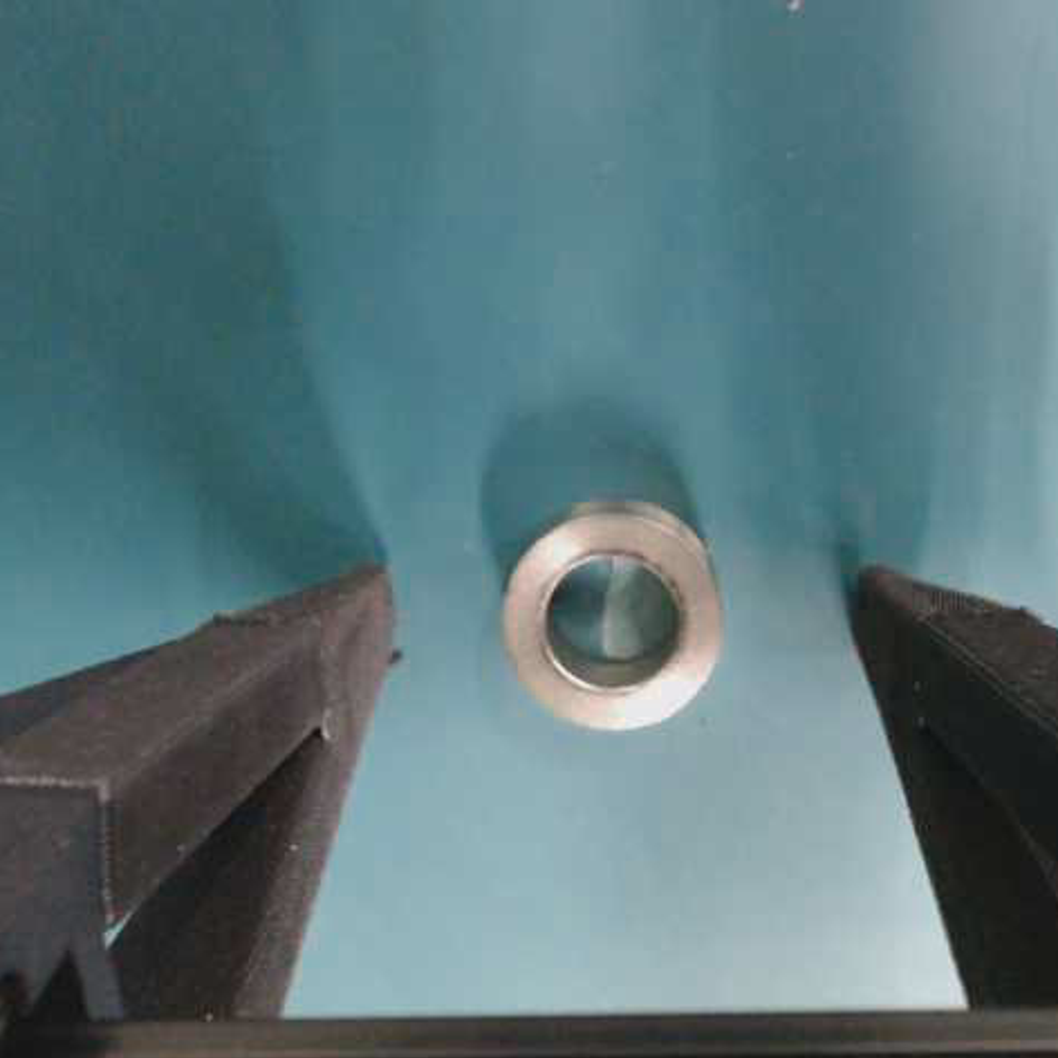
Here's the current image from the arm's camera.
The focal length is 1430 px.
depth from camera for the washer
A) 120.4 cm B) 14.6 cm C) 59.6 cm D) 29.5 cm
B
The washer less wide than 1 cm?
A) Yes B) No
B
